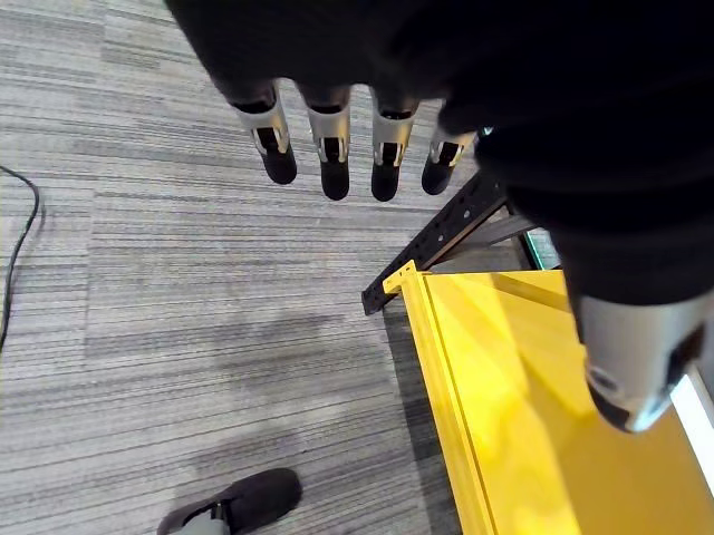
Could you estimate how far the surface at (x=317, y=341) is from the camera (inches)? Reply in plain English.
The image puts the surface at (x=317, y=341) at a depth of 23.2 inches.

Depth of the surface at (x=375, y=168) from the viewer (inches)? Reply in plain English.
The surface at (x=375, y=168) is at a depth of 6.8 inches.

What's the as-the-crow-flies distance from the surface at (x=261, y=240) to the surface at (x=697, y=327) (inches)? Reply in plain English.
The distance from the surface at (x=261, y=240) to the surface at (x=697, y=327) is 24.3 inches.

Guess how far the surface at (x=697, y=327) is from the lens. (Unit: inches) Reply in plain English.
The surface at (x=697, y=327) lies at roughly 2.4 inches from the camera.

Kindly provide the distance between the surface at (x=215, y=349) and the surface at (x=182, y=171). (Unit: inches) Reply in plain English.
The 3D distance between the surface at (x=215, y=349) and the surface at (x=182, y=171) comes to 12.7 inches.

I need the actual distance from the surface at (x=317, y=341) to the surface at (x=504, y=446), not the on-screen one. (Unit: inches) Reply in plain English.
The direct distance between the surface at (x=317, y=341) and the surface at (x=504, y=446) works out to 12.4 inches.

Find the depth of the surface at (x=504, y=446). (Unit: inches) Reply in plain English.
The camera's distance to the surface at (x=504, y=446) comes out to 17.0 inches.

